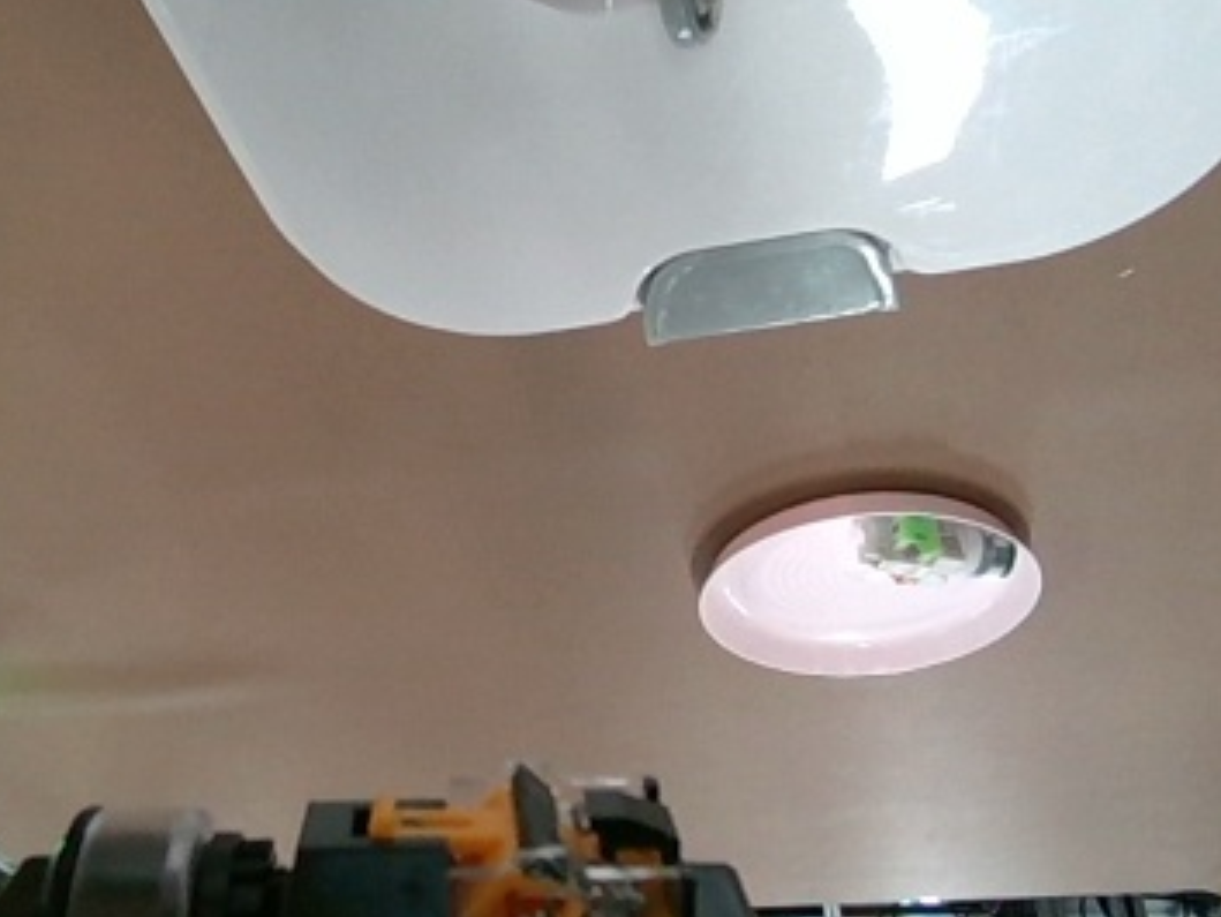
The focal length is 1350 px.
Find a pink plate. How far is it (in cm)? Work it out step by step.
Pixel: (883, 579)
Endpoints: (703, 586), (1039, 586)
Apparent span = 1039 - 703 = 336 px
Actual span ≈ 17.8 cm
Distance from the camera = focal length * actual span / apparent span = 1350 * 17.8 / 336 = 71.5 cm
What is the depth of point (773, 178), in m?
0.31
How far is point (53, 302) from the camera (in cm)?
58.8
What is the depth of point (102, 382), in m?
0.63
